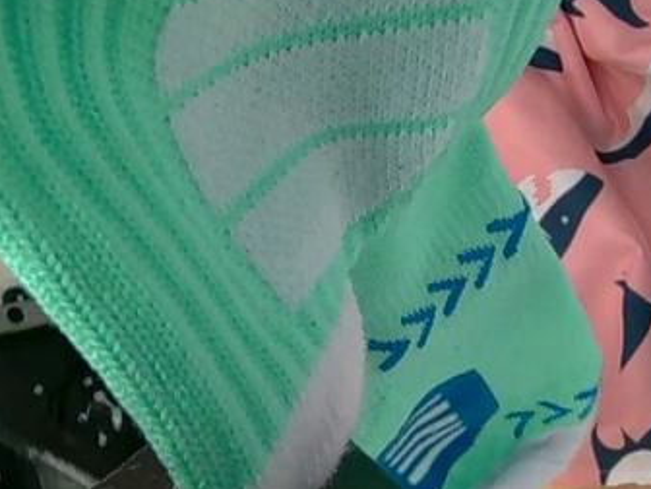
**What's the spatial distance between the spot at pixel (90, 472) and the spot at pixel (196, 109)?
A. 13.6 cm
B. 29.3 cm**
A

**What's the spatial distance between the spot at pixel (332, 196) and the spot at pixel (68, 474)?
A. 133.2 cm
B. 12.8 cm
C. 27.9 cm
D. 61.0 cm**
B

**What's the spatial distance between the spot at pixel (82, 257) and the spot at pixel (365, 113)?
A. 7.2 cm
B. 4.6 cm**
B

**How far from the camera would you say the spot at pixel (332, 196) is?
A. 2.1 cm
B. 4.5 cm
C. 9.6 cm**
C

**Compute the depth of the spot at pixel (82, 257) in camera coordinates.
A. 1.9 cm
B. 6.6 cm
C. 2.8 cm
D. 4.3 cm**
B

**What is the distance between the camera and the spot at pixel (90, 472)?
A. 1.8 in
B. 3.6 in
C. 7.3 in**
C

